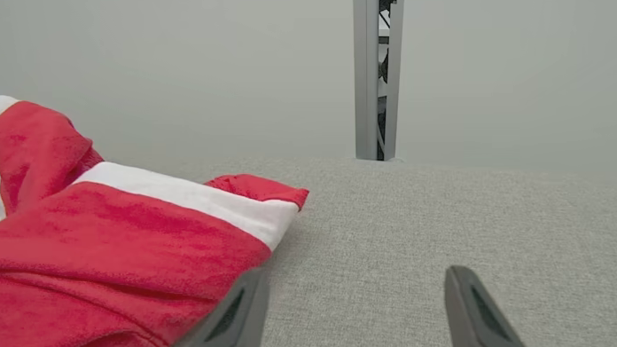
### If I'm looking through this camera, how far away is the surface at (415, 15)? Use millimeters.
582 millimeters

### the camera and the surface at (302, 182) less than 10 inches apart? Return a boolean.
False

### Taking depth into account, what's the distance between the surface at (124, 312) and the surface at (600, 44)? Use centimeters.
60.8 centimeters

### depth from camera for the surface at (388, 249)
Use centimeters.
27.4 centimeters

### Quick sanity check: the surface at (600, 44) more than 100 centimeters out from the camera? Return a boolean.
False

